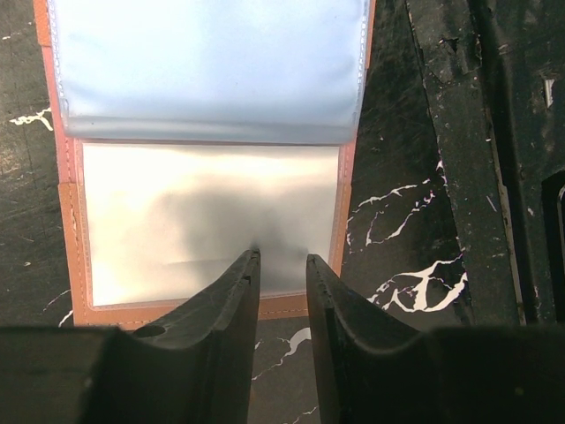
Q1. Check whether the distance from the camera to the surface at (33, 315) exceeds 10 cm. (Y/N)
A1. Y.

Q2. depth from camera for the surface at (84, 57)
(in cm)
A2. 11.3 cm.

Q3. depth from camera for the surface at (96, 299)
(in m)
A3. 0.141 m.

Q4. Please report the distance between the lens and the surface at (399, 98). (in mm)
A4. 145 mm.

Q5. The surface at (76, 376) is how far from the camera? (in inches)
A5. 1.2 in.

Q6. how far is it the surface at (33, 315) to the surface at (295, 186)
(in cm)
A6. 11.3 cm.

